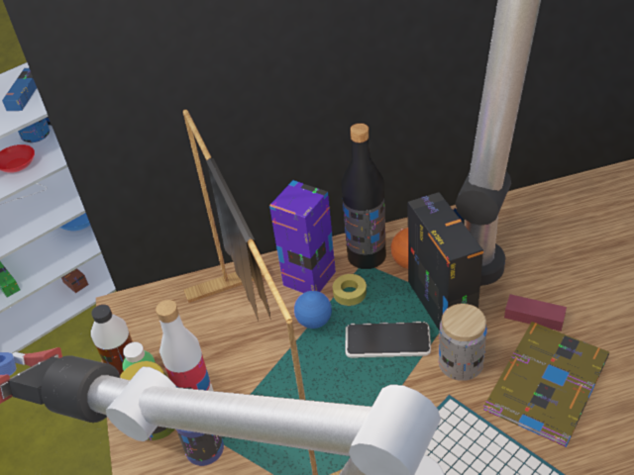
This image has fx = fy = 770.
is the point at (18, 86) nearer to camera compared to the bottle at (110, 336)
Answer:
nope
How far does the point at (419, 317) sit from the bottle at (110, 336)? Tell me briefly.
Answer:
roughly 0.5 m
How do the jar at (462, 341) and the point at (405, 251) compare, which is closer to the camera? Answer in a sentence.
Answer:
The jar at (462, 341) is in front.
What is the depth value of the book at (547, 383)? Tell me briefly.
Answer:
Approximately 1.2 m.
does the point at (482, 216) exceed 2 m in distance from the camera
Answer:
nope
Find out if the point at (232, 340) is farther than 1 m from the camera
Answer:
yep
